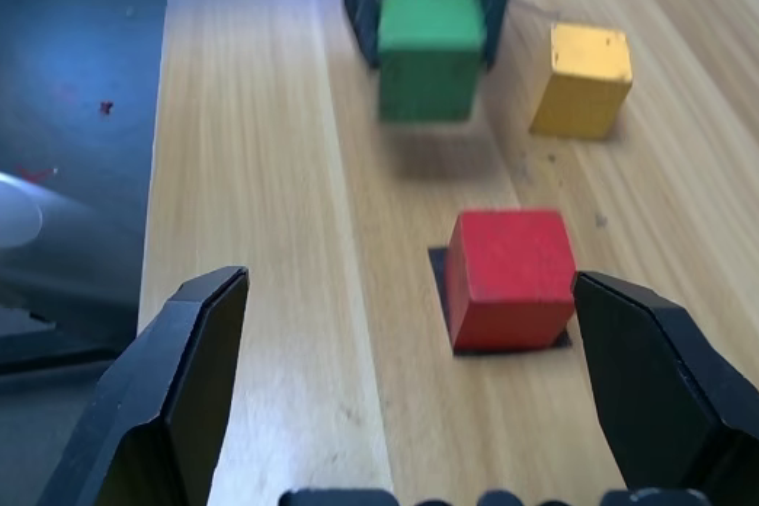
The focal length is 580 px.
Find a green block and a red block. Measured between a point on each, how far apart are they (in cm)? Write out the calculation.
Green block: at (431, 53), depth ≈ 21.3 cm
Red block: at (515, 278), depth ≈ 19.4 cm
Offset across the image ≈ 8.7 cm
Depth offset = 21.3 - 19.4 = 1.9 cm
Total distance = √(offset across the image² + depth offset²) = √(8.7² + 1.9²) = 8.9 cm
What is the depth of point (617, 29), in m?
0.338
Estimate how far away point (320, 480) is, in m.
0.192
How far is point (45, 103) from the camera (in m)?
1.296
